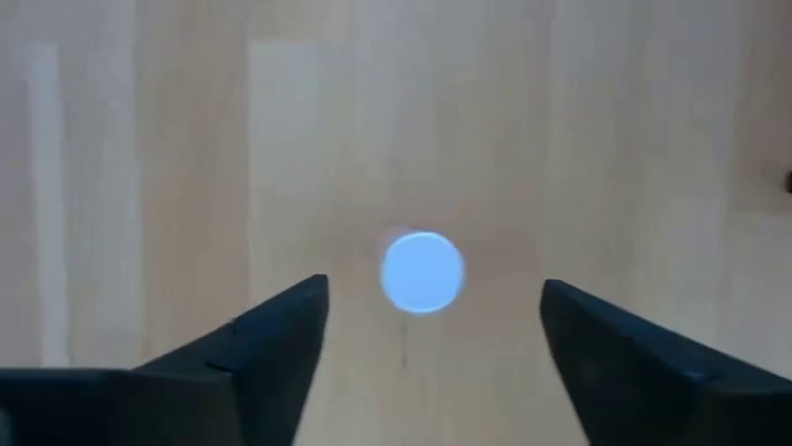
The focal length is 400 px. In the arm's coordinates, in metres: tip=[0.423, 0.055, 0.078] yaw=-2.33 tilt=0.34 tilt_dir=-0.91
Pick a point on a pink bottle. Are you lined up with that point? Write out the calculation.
Pink bottle: pixel (422, 273)
Where the gripper would land: (427, 284)
Gap right in the image ≈ -0.001 m
Gap up in the image ≈ 0.004 m
Image right, in the arm's axes = (cos(yaw), sin(yaw)) = (cos(-2.33), sin(-2.33)) = (-0.688, -0.725)
Image up, in the arm's axes = (-sin(yaw), cos(yaw)) = (0.725, -0.688)
Move = gap right × image right + gap up × image up = -0.001 × (-0.688, -0.725) + 0.004 × (0.725, -0.688) = (0.004, -0.002) m
Goal = tip + move = (0.423, 0.055) + (0.004, -0.002) = (0.427, 0.053) m
Length of the move = √(0.004² + (-0.002)²) = 0.004 m
Lined up (within 0.02 m)? 0.004 < 0.02, so yes
